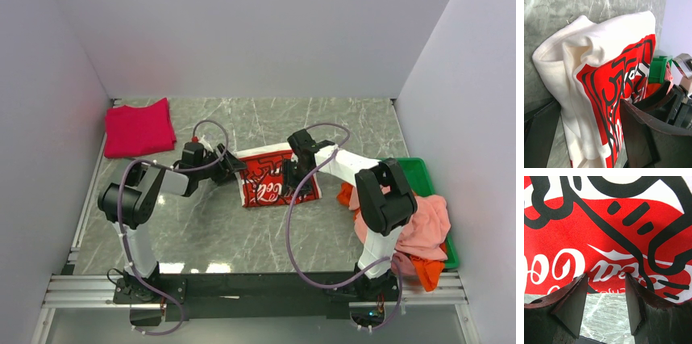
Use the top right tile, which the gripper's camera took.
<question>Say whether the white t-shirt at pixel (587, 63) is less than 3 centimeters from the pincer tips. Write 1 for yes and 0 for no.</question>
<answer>0</answer>
